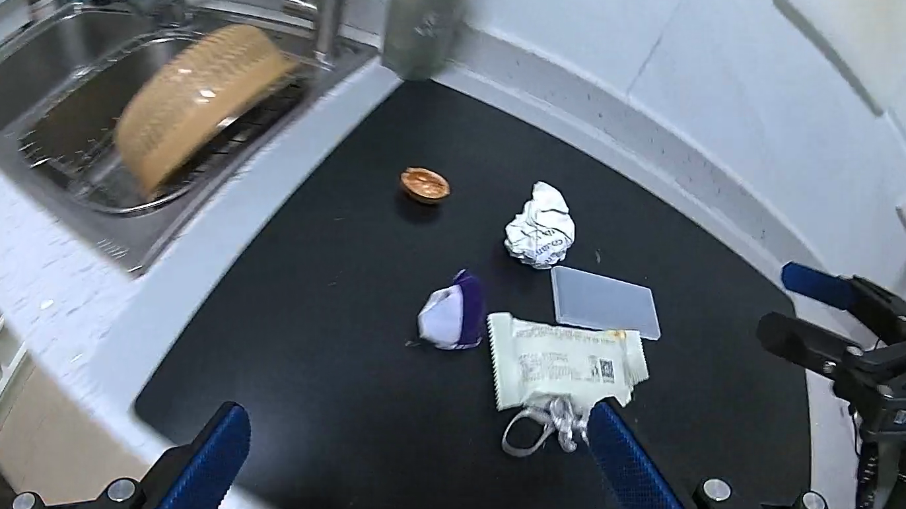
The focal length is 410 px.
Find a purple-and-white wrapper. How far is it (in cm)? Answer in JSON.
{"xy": [449, 312], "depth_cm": 24.4}
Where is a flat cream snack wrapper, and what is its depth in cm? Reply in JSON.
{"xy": [561, 362], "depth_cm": 24.4}
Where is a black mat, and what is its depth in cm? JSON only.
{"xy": [310, 405], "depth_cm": 22.4}
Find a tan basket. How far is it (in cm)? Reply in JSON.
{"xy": [198, 94], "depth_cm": 26.2}
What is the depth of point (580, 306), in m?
0.299
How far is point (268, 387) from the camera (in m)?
0.223
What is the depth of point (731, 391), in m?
0.302
